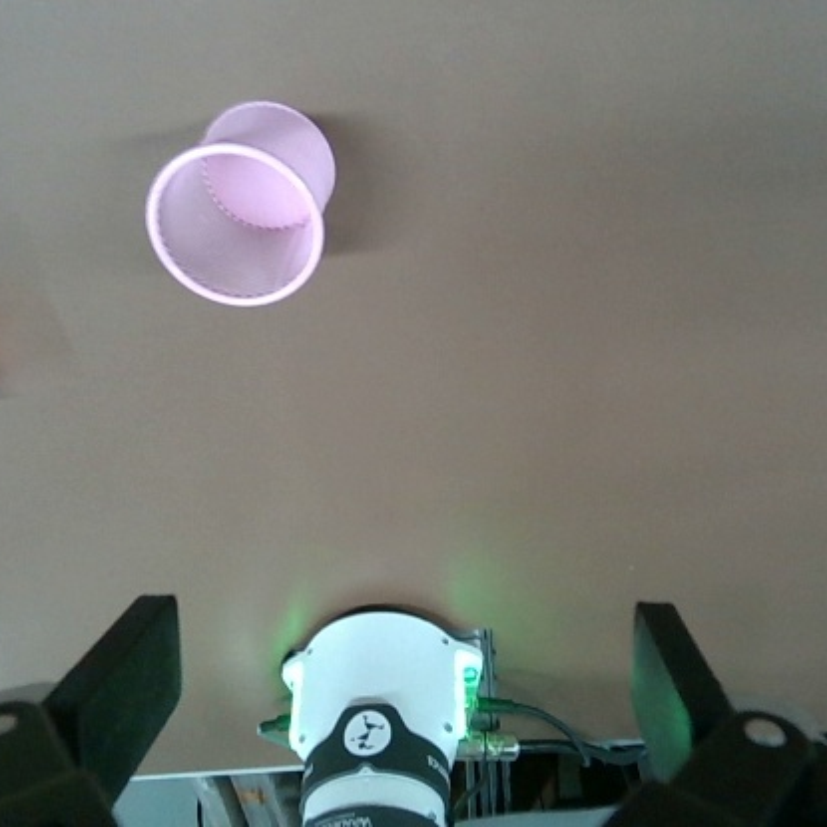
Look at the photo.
- wrist-cam end effector alignment to the pink cup seen at (234, 230): left by 0.128 m; up by 0.113 m
- the pink cup seen at (234, 230) along-axis offset from the jaw tips: 0.329 m
